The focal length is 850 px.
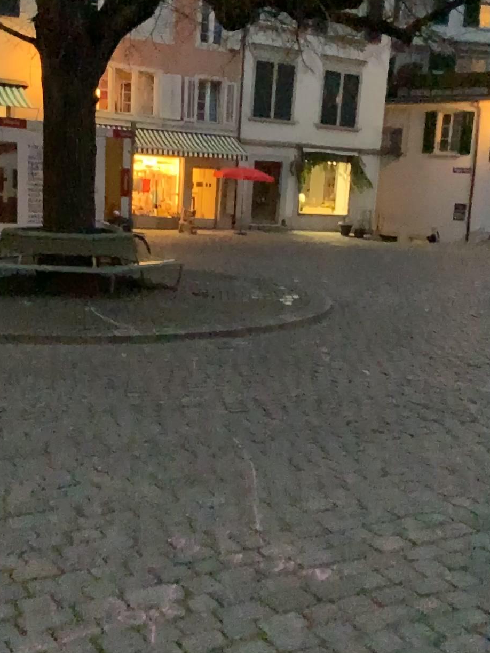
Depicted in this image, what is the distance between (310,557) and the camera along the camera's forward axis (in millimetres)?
3302

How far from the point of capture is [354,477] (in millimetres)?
4303

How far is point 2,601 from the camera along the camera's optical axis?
112 inches

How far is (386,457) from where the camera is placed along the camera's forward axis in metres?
4.64

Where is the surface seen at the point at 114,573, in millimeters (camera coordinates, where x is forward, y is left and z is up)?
(3096, 474, -902)

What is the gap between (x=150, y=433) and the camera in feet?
16.0

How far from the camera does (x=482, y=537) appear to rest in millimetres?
3592

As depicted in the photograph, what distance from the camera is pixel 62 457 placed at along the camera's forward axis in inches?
173

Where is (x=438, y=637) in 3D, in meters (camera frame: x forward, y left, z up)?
(2.72, -0.62, -1.01)

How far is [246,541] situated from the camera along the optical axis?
3438 mm

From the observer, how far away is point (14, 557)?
3201 mm
